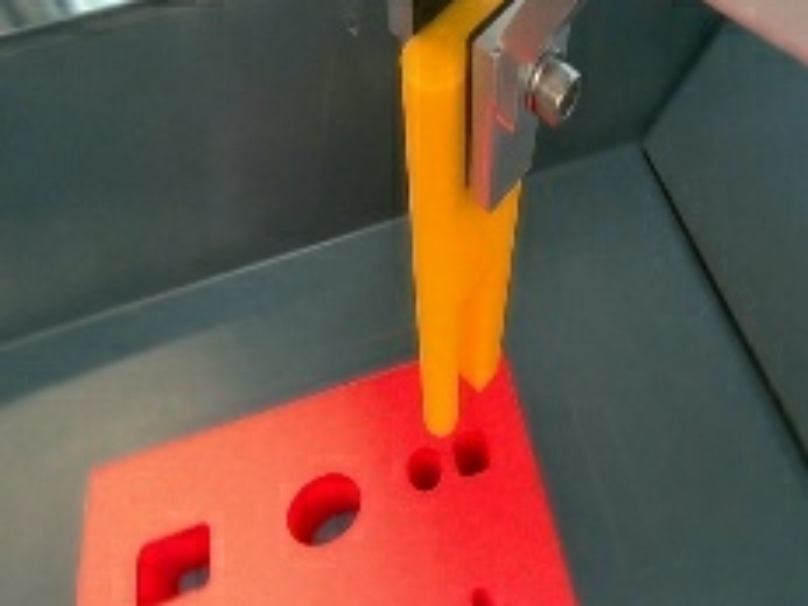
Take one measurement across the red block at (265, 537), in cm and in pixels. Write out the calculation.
Actual size ≈ 23.3 cm
Edges: (85, 537), (554, 537)
Apparent size = 554 - 85 = 469 px
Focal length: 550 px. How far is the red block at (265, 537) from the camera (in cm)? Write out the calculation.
Distance = focal length × actual size / apparent size = 550 × 23.3 / 469 = 27.3 cm
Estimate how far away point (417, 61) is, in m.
0.127
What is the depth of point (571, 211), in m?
0.417
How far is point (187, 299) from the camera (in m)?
0.391
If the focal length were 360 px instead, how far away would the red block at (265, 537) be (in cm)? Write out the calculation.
Distance = focal length × actual size / apparent size = 360 × 23.3 / 469 = 17.9 cm
